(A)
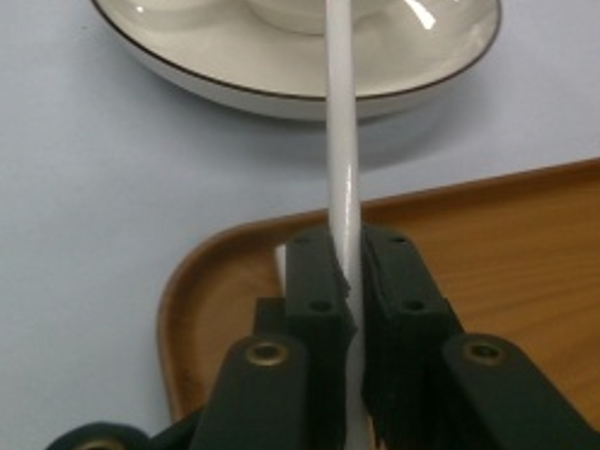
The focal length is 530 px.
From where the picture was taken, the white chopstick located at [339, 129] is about 4.0 in away.
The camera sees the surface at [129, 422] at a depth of 5.4 in.
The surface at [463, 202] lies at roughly 7.4 in from the camera.
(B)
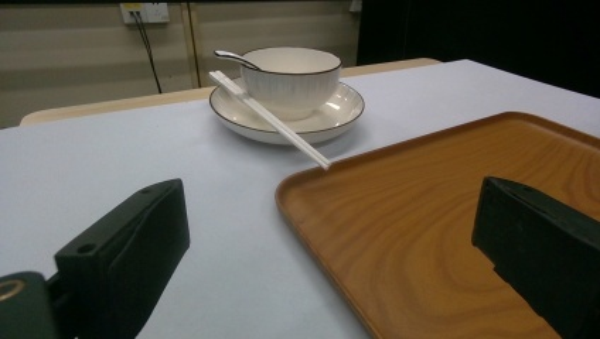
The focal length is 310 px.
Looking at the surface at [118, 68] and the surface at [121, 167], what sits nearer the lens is the surface at [121, 167].
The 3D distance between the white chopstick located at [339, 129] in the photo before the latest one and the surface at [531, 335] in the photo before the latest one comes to 4.0 in.
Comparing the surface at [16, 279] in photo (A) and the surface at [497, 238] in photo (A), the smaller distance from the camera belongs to the surface at [16, 279] in photo (A).
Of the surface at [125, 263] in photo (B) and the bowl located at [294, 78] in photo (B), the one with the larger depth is the bowl located at [294, 78] in photo (B).
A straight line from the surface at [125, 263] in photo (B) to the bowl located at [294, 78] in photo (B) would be 10.6 in long.
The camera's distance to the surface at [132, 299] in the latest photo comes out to 2.5 in.
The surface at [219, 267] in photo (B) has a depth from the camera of 8.0 in.
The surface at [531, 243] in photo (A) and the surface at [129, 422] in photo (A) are 5.6 in apart.
